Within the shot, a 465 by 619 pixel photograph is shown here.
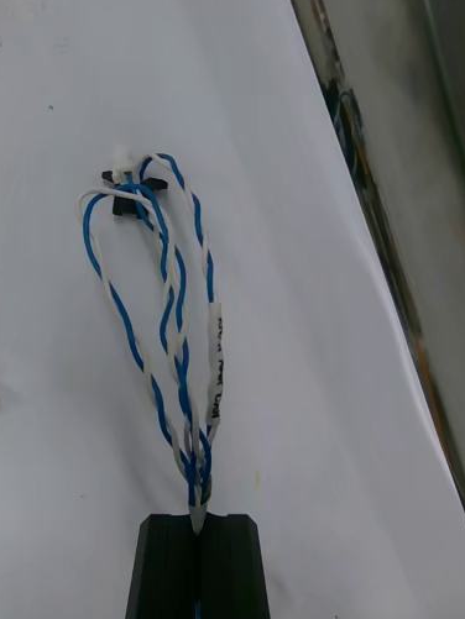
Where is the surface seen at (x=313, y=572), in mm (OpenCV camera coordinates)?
(24, 80, 152)

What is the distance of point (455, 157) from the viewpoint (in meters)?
0.104

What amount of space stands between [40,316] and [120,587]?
85mm

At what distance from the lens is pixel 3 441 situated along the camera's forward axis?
0.129m

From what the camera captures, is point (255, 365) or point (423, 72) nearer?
point (423, 72)

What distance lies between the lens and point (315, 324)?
0.134 meters

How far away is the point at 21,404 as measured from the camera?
127mm

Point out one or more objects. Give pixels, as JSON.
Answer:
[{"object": "blue-and-white cable", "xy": [168, 305]}]

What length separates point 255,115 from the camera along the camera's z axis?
0.118m

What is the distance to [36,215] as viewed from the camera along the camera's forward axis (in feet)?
0.381

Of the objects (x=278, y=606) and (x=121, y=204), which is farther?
(x=278, y=606)

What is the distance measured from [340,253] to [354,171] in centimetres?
2.1

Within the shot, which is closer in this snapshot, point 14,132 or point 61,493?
point 14,132

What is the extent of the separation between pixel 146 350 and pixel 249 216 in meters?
0.044

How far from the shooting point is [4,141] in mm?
111

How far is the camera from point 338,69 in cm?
11.6

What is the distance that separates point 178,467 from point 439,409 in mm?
76

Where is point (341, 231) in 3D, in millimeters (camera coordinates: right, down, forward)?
(28, -20, 129)
